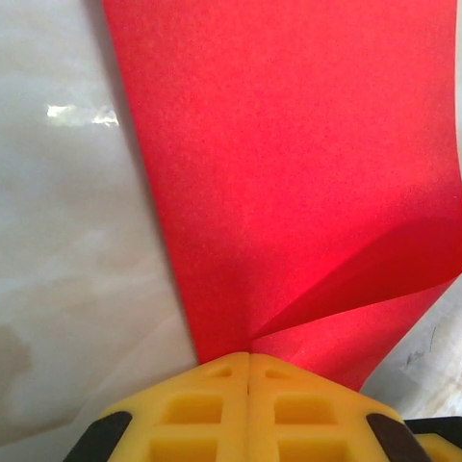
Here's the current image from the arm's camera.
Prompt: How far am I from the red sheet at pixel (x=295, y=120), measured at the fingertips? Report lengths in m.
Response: 0.061

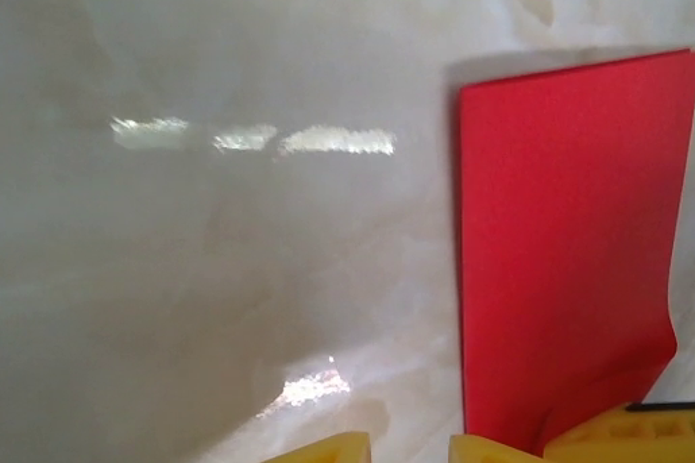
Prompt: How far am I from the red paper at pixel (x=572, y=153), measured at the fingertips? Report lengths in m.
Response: 0.083

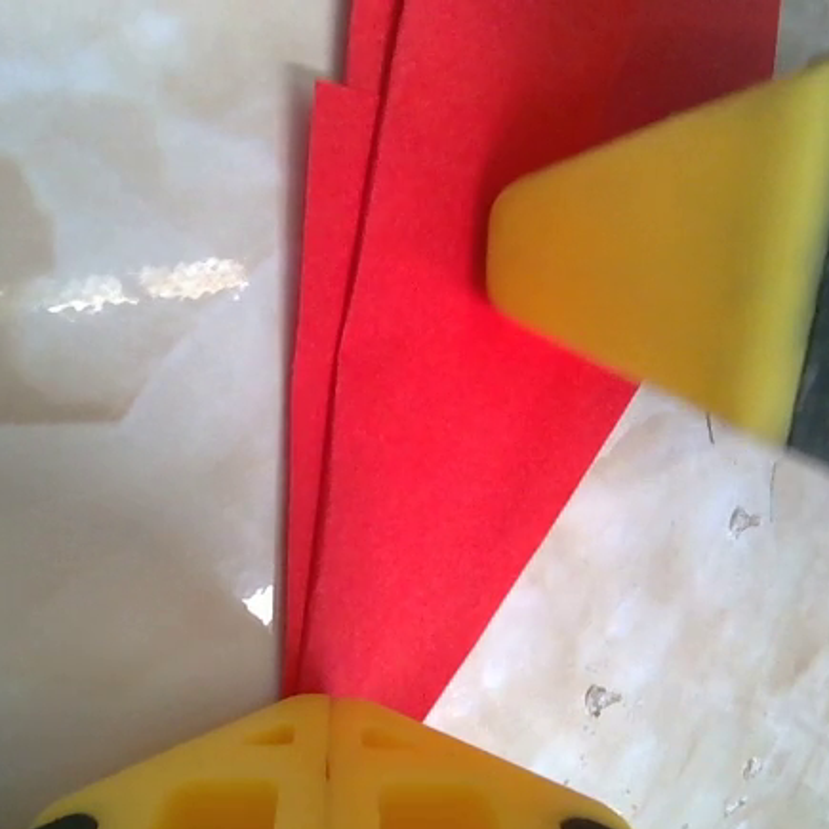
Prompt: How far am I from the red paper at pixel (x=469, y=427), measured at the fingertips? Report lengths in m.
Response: 0.043

